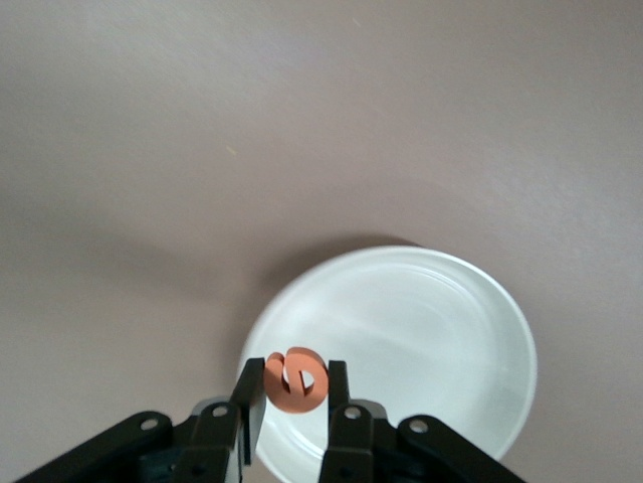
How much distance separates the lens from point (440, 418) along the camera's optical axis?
0.286 m

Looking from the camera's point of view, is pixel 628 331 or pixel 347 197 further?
pixel 628 331

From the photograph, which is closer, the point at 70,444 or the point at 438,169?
the point at 438,169

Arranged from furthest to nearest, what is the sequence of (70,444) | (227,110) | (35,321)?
(70,444) → (35,321) → (227,110)

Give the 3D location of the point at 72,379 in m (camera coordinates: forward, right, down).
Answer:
(0.265, -0.173, 0.094)

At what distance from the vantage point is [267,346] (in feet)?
0.837

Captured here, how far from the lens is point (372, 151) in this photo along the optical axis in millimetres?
245

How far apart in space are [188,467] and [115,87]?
8.66 inches

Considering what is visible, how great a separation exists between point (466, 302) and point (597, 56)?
17.5cm

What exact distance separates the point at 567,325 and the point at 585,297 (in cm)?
2.4

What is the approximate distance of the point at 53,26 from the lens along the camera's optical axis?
219mm

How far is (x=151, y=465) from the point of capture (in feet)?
0.337

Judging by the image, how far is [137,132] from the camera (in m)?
0.234

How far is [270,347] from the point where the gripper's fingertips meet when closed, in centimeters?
9.7

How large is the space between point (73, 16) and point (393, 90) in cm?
18.8

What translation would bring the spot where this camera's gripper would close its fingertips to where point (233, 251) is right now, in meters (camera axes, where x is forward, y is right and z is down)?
(0.089, -0.048, -0.055)

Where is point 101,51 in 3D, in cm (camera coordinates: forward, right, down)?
(22.3, -12.9, -11.1)

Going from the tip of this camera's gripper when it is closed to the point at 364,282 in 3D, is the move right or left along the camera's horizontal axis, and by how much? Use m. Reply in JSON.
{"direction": "right", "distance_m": 0.037}

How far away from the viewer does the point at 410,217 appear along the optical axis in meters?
0.256

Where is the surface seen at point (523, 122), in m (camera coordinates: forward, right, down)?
(0.248, 0.128, -0.077)

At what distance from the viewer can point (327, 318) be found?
262 millimetres

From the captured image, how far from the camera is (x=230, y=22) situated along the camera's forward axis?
22.4 cm

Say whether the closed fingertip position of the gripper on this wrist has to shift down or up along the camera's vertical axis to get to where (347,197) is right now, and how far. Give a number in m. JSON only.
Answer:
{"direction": "up", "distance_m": 0.089}

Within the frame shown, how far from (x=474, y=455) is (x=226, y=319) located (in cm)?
19.6

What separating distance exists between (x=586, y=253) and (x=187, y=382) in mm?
294

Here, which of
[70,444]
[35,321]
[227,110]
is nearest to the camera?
[227,110]
